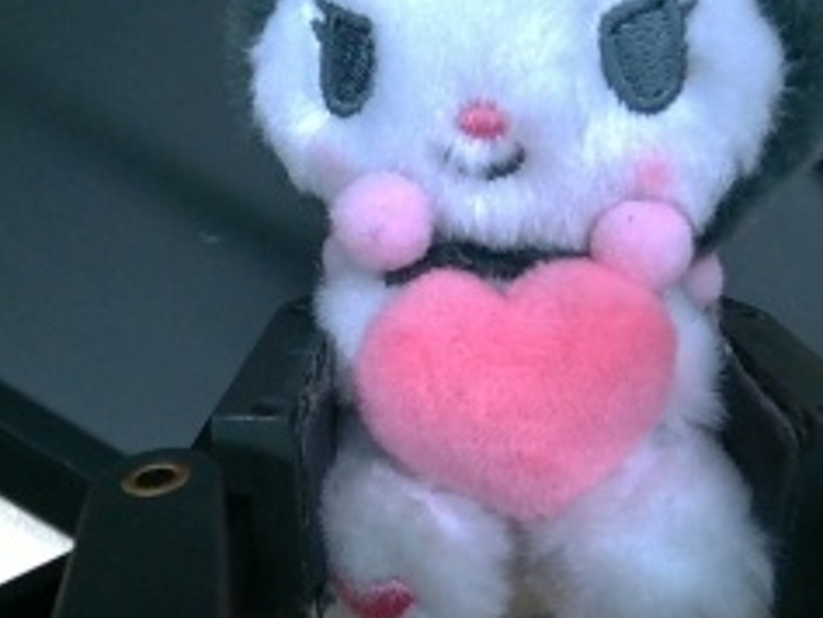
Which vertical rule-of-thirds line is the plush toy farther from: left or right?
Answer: Left.
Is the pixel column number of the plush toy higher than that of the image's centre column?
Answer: Yes.
